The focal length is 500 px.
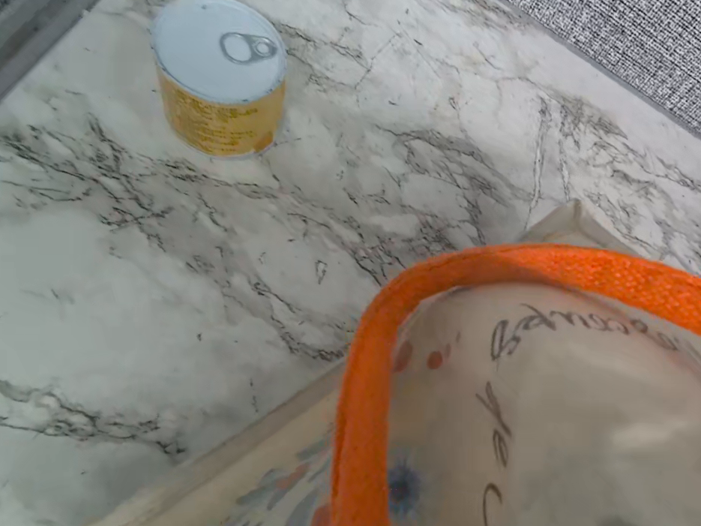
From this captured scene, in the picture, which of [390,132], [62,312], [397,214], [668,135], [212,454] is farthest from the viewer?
[668,135]

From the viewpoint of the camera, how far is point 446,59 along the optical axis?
46.8cm

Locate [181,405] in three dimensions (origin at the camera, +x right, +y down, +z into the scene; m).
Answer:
(-0.092, 0.079, 0.329)

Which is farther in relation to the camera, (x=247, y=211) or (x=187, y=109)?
(x=247, y=211)

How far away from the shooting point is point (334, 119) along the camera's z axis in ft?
1.373

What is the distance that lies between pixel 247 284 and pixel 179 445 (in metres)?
0.098

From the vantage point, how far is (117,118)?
0.388m

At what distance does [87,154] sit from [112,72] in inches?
2.41

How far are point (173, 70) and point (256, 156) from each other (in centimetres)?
7.5

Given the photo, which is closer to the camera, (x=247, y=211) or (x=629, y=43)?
(x=247, y=211)

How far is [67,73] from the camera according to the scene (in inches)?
15.52

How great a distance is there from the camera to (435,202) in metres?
0.410

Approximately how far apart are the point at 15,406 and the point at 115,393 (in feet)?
0.142

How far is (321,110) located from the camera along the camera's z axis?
41.9 centimetres

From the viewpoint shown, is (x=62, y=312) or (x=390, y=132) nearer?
(x=62, y=312)

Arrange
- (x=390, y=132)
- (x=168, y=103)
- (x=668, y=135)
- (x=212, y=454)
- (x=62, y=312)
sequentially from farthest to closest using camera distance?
(x=668, y=135) → (x=390, y=132) → (x=168, y=103) → (x=62, y=312) → (x=212, y=454)

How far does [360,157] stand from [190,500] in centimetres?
24.6

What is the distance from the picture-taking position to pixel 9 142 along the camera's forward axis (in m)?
0.369

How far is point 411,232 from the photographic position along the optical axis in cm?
39.6

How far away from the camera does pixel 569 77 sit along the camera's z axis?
492 mm

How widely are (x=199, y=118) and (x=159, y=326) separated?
12.3 cm

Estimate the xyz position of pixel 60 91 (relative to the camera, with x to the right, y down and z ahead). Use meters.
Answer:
(-0.175, -0.102, 0.389)

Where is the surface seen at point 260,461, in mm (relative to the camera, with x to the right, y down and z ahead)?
(-45, 104, 300)
